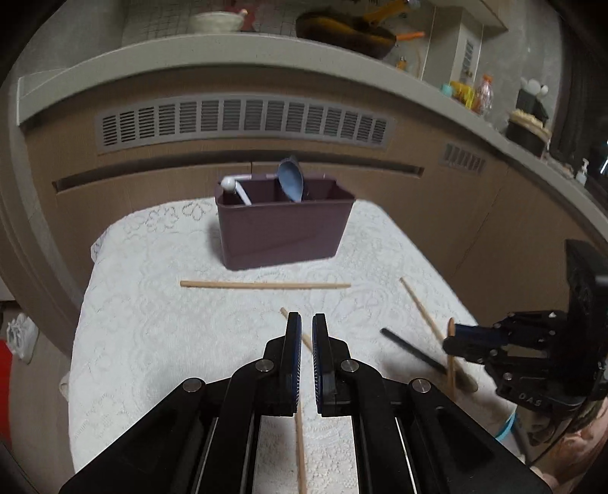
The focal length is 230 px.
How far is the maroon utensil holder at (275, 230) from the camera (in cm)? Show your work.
Physical size ≈ 17.9 cm
Edges: (219, 226), (351, 208)
Size in the image = √((351 − 219)² + (226 − 208)²) = 133 px
Depth = focal length × physical size ÷ size in the image = 230 × 17.9 ÷ 133 = 31.0 cm
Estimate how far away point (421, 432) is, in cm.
4.6
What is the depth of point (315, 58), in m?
0.279
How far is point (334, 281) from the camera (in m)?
0.342
